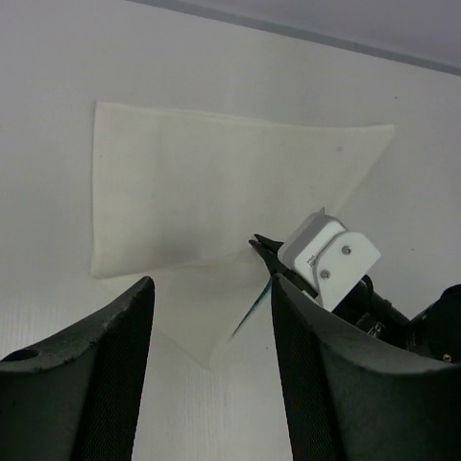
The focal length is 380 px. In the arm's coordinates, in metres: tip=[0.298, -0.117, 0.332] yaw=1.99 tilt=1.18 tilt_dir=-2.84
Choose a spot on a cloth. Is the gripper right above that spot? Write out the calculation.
Cloth: at (187, 182)
Going straight down, the gripper lands at: (135, 319)
Gap right in the picture ≈ 0.059 m
Gap up in the picture ≈ 0.179 m
Picture right, in the arm's axes = (cos(yaw), sin(yaw)) = (cos(1.99), sin(1.99)) = (-0.407, 0.913)
Picture up, in the arm's axes = (-sin(yaw), cos(yaw)) = (-0.913, -0.407)
Move = gap right × picture right + gap up × picture up = 0.059 × (-0.407, 0.913) + 0.179 × (-0.913, -0.407) = (-0.187, -0.019) m
New position = tip + move = (0.298, -0.117) + (-0.187, -0.019) = (0.111, -0.136) m
Distance to move = √((-0.187)² + (-0.019)²) = 0.188 m
Lined up (within 0.02 m)? 0.188 ≥ 0.02, so no
